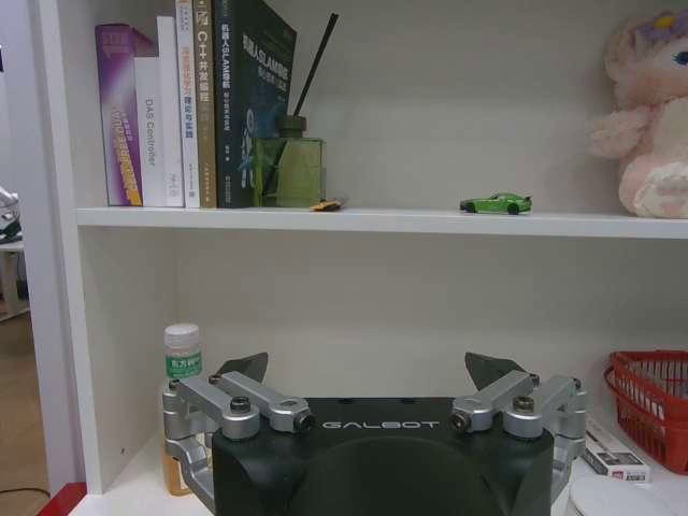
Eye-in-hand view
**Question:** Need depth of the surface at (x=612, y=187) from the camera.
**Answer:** Approximately 66.4 centimetres.

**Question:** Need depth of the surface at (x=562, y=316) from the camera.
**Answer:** Approximately 70.5 centimetres.

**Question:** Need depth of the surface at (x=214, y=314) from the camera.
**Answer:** Approximately 71.9 centimetres.

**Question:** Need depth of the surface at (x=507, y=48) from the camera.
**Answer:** Approximately 63.3 centimetres.

